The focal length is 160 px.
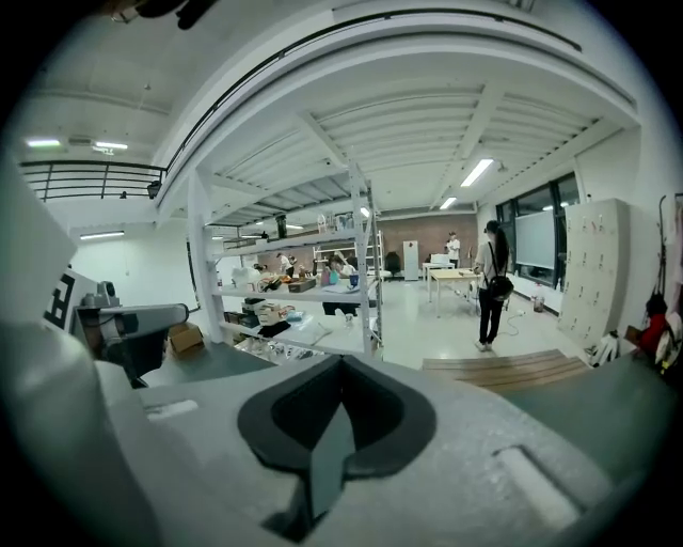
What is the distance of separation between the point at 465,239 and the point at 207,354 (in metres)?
6.87

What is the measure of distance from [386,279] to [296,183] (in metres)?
5.47

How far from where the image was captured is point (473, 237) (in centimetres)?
444.2

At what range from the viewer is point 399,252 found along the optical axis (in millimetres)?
5527

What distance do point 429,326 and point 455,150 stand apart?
298.9cm

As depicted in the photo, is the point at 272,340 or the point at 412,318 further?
the point at 412,318

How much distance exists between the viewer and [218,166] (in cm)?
183.7

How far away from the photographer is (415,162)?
2.42m

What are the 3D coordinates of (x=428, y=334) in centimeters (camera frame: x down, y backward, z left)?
(91.5, -221.5, -131.6)

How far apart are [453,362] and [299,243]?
1.88m

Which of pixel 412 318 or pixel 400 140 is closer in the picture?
pixel 400 140

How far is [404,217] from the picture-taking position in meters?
5.18

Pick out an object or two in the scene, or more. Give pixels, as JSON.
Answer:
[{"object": "slatted wooden platform", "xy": [502, 372]}]

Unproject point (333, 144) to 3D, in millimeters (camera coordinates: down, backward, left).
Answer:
(-1790, -1858, 123)

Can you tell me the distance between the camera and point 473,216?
431.3cm

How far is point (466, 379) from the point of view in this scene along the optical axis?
42.79 inches

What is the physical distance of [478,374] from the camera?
1097 mm

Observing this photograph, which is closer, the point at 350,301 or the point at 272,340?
the point at 350,301
